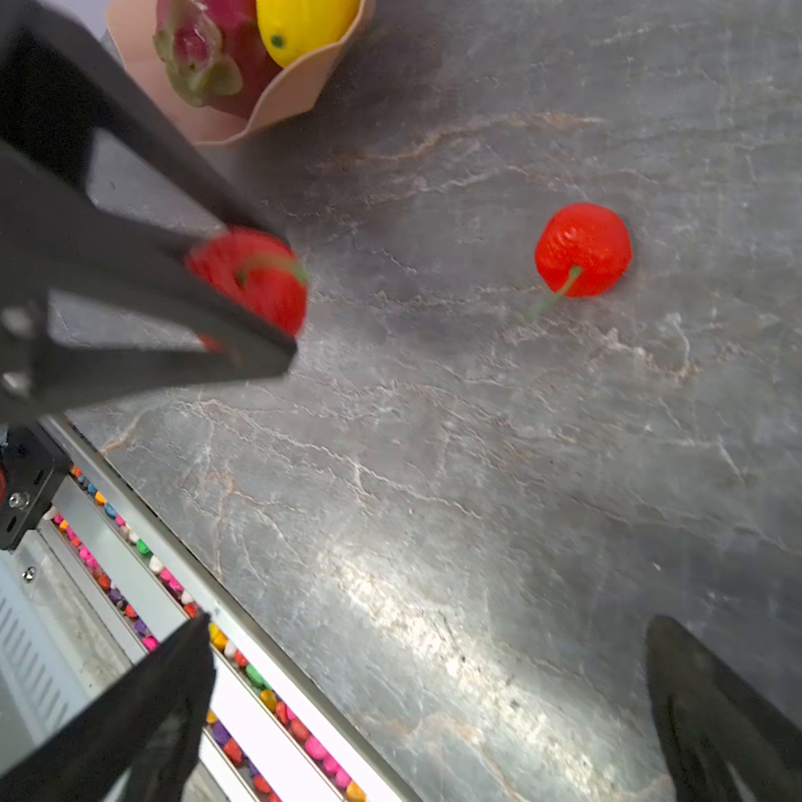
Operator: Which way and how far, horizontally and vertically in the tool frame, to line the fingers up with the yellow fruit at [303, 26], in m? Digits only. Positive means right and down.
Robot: [-0.063, -0.142]
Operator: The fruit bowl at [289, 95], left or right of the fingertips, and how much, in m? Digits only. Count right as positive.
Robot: -0.075
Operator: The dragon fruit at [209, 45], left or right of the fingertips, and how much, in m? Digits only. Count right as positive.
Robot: -0.127
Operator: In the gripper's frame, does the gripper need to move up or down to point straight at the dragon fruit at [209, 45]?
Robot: up
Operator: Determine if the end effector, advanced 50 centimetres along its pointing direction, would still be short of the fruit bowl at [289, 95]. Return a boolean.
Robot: false
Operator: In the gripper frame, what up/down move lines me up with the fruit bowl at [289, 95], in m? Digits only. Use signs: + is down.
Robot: -0.111
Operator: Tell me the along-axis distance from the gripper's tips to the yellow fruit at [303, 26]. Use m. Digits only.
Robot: 0.241
